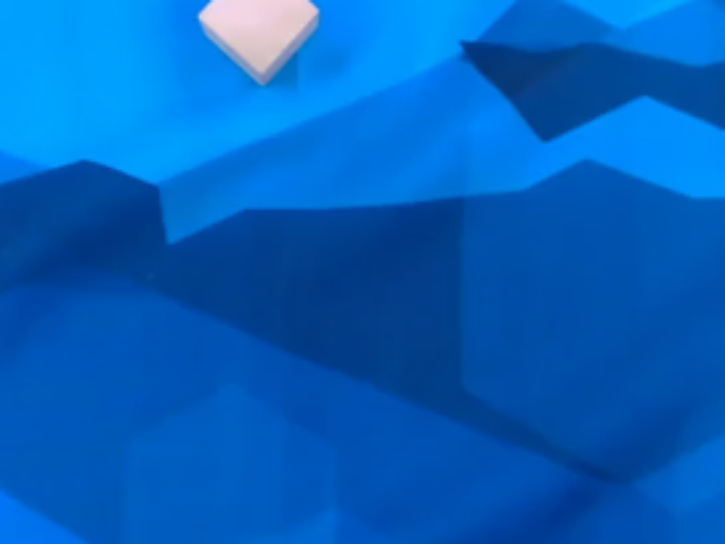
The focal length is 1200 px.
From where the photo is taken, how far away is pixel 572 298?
1.480ft

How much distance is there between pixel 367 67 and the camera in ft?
1.461

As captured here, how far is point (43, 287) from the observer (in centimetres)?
44.0

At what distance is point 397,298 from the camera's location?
0.448 metres

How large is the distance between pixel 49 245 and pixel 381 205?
124 millimetres

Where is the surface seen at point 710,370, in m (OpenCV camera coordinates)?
(0.130, 0.037, 0.454)

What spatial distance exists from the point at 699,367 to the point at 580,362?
0.045 metres

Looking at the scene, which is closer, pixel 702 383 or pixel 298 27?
pixel 298 27

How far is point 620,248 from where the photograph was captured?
1.482 ft

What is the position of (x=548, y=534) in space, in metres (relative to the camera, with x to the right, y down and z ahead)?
(0.069, 0.098, 0.452)

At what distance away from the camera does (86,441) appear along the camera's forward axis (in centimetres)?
44.2

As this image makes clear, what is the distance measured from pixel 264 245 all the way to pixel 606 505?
16.1 centimetres

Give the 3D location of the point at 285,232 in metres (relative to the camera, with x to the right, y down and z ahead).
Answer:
(-0.029, -0.015, 0.445)

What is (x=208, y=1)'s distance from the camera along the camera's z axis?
44.1 cm

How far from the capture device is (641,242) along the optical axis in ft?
1.484

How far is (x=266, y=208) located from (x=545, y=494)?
0.150m

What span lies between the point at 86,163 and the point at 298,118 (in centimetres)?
8.0

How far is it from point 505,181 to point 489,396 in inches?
3.17

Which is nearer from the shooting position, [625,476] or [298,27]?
[298,27]

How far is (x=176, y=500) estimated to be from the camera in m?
0.445
